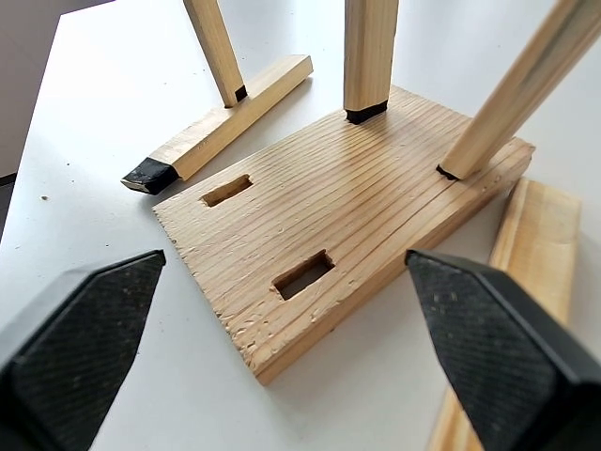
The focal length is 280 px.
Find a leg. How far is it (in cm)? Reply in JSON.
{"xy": [370, 19], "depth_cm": 18.1}
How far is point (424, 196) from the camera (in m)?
0.175
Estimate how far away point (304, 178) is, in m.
0.196
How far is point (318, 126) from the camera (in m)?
0.229
